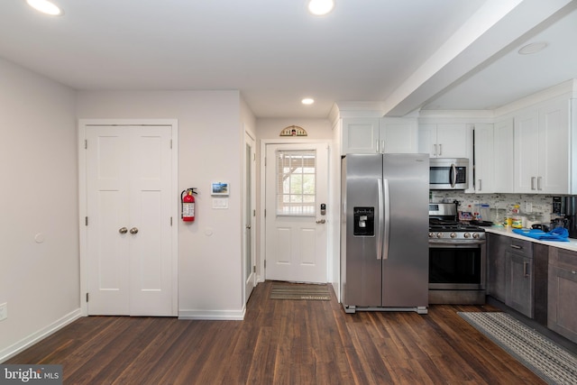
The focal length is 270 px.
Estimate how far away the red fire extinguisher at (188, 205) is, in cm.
281.1
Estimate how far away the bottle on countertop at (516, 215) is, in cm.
336.3
